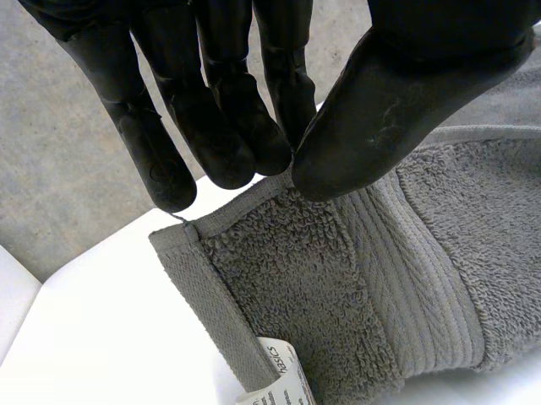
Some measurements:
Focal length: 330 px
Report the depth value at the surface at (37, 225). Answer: Approx. 61.6 centimetres.
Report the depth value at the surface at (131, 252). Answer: Approx. 56.1 centimetres.
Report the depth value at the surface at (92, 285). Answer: Approx. 52.0 centimetres.
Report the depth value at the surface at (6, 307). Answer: Approx. 52.0 centimetres.
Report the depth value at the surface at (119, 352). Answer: Approx. 36.4 centimetres.
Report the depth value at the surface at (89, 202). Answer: Approx. 63.8 centimetres.
